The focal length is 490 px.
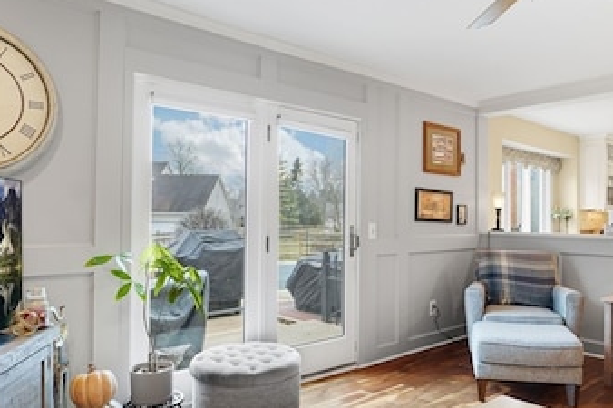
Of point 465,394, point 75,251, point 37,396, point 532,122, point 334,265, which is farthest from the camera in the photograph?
point 532,122

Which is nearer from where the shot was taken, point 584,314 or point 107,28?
point 107,28

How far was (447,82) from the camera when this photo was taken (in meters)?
4.34

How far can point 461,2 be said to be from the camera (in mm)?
2709

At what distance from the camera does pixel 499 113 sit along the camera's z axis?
16.2 ft

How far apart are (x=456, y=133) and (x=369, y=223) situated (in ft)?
4.93

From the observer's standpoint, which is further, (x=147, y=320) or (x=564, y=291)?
(x=564, y=291)

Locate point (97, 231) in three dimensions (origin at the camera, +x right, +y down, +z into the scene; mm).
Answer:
(-1097, 141, 2770)

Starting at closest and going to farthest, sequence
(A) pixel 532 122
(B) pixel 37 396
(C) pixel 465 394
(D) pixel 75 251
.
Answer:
(B) pixel 37 396 → (D) pixel 75 251 → (C) pixel 465 394 → (A) pixel 532 122

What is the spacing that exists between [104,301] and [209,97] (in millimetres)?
1372

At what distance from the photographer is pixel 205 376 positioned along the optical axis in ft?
9.19

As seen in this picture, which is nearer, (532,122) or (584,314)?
(584,314)

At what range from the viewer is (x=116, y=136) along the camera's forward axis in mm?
2860

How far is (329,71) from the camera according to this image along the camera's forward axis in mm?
3815

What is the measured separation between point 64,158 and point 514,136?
16.3 feet

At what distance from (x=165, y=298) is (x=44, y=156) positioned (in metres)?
1.04

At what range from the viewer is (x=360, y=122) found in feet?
13.2

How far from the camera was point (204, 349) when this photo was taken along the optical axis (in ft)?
10.6

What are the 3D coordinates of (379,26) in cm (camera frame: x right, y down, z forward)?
(48, -114, 311)

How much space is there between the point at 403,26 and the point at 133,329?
245cm

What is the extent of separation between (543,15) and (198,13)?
2.07m

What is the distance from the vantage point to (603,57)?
3465 millimetres

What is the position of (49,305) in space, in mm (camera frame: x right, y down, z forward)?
(-1234, 493, 2567)
